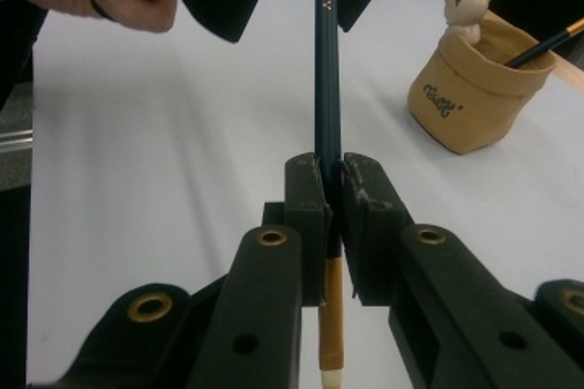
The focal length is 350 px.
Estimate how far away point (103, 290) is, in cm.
18.0
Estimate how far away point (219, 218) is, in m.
0.217
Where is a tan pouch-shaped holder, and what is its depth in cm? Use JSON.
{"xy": [471, 93], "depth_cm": 24.5}
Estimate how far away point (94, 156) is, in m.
0.237
